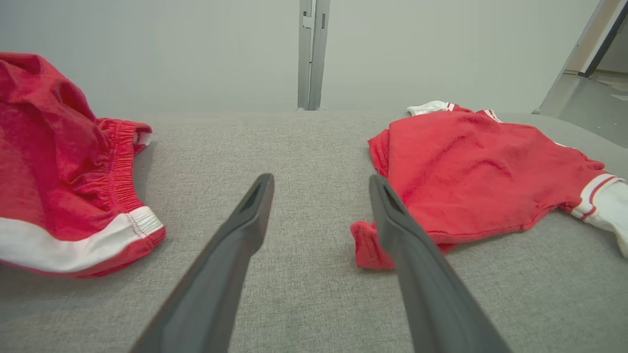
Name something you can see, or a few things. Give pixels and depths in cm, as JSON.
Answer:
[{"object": "shirt", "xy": [471, 171], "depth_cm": 23.8}]

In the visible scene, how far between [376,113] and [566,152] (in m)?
0.281

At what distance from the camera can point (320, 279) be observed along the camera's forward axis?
0.176m

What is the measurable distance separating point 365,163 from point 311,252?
0.451 feet

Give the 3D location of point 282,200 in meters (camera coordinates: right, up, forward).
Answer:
(-0.029, -0.030, 0.232)

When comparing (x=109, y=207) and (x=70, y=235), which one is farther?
(x=109, y=207)

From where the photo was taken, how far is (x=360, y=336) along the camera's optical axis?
0.151m

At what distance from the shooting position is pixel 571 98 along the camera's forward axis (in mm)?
2177

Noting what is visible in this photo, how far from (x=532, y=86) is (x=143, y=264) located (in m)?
1.267

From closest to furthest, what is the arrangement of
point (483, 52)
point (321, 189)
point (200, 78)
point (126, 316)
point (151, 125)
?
1. point (126, 316)
2. point (321, 189)
3. point (151, 125)
4. point (200, 78)
5. point (483, 52)

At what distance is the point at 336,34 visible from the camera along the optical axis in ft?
2.141

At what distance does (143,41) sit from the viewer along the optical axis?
0.570 meters

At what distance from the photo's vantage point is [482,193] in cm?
22.0

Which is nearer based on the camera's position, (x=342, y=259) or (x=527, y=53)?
(x=342, y=259)

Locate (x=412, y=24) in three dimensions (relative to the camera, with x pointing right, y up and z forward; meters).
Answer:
(0.282, 0.415, 0.671)

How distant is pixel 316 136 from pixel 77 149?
0.247 m

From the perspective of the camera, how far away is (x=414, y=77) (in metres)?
0.768

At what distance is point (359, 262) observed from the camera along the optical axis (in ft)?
0.560
